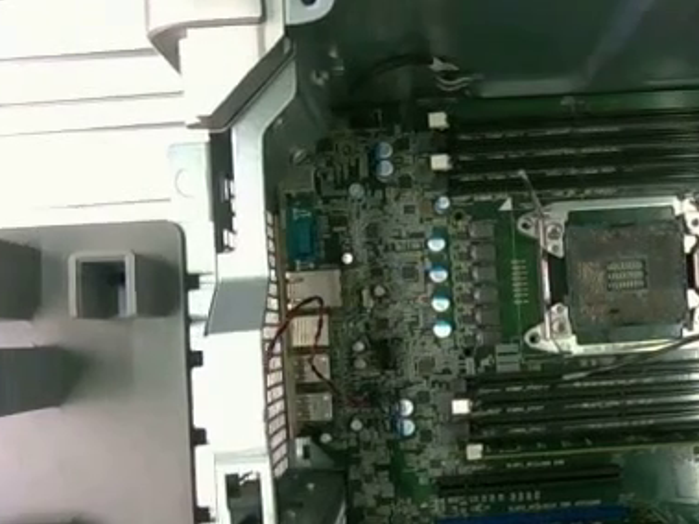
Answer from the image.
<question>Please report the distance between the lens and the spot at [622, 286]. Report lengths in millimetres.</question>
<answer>346</answer>
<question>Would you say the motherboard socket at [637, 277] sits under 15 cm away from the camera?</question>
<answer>no</answer>
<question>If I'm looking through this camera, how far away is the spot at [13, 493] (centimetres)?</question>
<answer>37.6</answer>
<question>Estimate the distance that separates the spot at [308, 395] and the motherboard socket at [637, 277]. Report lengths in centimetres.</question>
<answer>16.8</answer>
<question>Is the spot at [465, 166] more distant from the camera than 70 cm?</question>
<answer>no</answer>
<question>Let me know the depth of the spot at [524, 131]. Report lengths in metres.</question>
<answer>0.359</answer>
